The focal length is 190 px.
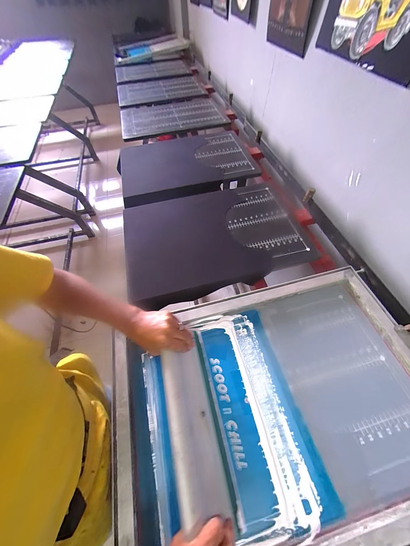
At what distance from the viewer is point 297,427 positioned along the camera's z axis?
0.388m

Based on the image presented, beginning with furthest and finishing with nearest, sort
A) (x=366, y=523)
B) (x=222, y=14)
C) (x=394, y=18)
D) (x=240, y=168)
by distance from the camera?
(x=222, y=14) > (x=240, y=168) > (x=394, y=18) > (x=366, y=523)

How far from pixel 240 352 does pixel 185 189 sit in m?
0.651

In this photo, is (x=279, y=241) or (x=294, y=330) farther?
(x=279, y=241)

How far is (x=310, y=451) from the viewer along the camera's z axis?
0.368 m

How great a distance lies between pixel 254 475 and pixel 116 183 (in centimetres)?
290.5

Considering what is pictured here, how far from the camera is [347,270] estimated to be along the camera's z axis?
1.776 feet

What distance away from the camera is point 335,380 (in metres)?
0.431

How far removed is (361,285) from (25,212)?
247.0 cm

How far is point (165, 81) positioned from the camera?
4.219ft

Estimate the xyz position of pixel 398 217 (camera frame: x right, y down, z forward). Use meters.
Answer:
(0.556, -0.159, 0.560)

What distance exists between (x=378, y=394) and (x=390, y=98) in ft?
2.279

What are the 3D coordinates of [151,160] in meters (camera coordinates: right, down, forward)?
(-0.256, -0.541, 0.938)

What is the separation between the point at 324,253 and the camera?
66.9 centimetres

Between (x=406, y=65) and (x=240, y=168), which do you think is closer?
(x=406, y=65)

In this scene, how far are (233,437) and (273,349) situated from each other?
0.646ft

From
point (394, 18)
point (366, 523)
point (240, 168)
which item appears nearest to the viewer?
point (366, 523)

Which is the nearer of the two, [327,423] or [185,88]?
[327,423]

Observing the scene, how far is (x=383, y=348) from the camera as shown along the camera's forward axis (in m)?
0.454

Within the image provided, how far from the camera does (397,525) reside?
0.991 feet

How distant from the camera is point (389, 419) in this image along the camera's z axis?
15.29 inches

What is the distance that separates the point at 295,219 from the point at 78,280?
0.687 metres

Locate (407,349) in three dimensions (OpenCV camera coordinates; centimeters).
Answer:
(45.1, 17.1, 43.3)
